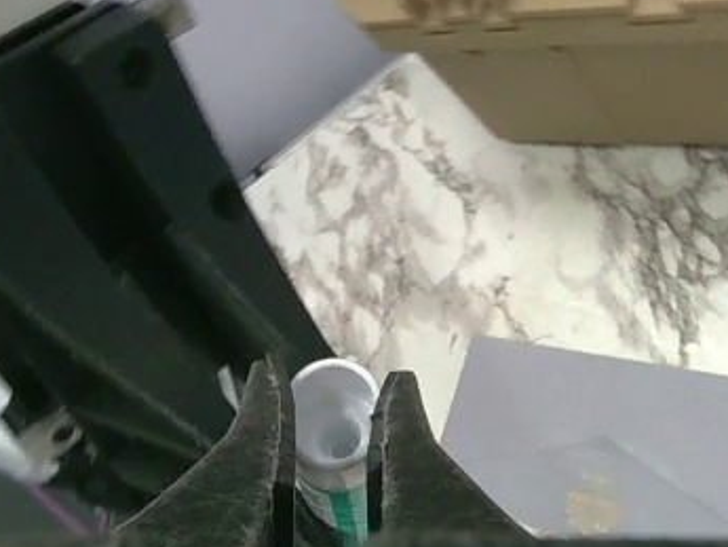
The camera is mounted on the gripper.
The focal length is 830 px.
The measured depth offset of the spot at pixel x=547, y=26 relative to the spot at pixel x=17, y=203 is 25.5 cm.
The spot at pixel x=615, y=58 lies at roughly 44.8 cm from the camera.
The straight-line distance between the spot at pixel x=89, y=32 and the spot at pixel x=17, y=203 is 3.8 cm.
